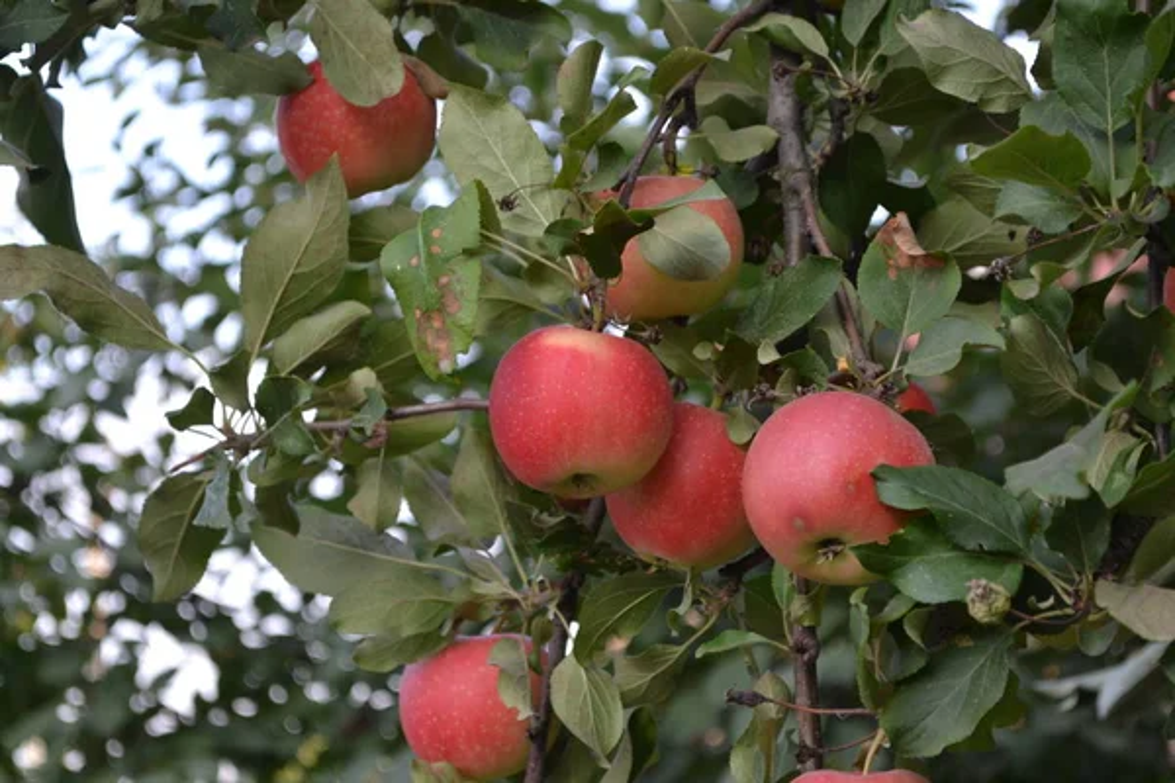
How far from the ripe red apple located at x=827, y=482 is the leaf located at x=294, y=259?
~256 mm.
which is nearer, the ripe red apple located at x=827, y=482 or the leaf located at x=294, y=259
The ripe red apple.
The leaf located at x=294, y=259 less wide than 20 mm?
No.
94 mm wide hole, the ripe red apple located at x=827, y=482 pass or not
Yes.
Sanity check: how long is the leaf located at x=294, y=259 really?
~87 mm.
